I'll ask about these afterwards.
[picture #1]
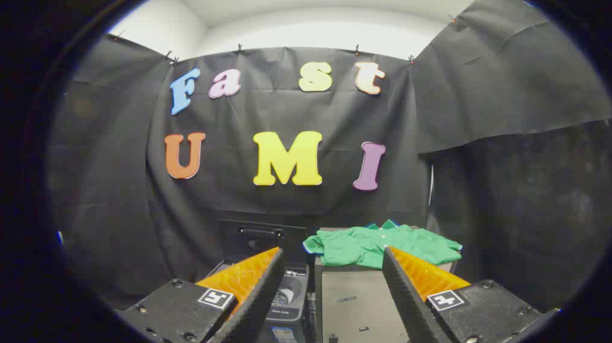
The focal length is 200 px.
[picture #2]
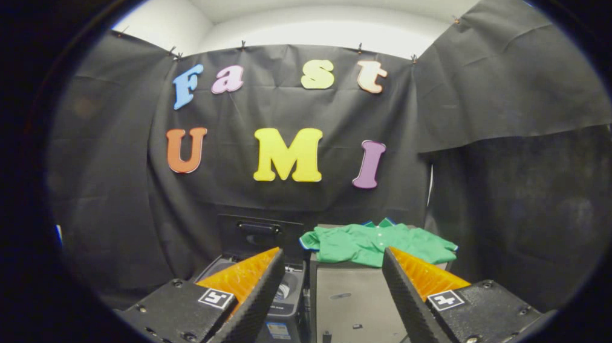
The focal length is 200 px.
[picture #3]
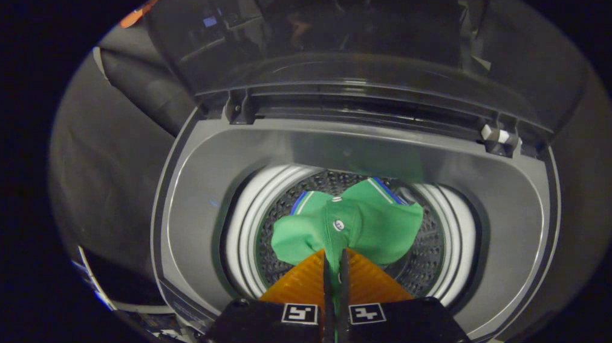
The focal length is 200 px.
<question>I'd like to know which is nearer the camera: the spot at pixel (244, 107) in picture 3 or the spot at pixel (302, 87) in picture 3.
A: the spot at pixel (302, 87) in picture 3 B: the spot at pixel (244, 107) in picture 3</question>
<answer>A: the spot at pixel (302, 87) in picture 3</answer>
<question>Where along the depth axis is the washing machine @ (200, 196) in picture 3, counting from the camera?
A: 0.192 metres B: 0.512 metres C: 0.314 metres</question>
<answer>A: 0.192 metres</answer>
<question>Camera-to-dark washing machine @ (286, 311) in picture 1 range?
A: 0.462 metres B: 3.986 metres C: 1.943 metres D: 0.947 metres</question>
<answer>A: 0.462 metres</answer>
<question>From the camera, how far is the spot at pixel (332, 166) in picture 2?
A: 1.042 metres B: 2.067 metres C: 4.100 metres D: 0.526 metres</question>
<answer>A: 1.042 metres</answer>
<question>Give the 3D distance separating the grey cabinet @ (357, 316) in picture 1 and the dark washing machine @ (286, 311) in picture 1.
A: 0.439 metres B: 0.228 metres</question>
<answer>B: 0.228 metres</answer>
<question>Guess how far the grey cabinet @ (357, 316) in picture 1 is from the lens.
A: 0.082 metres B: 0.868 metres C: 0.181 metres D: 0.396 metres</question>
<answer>D: 0.396 metres</answer>
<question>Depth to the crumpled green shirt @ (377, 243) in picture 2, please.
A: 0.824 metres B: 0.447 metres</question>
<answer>B: 0.447 metres</answer>
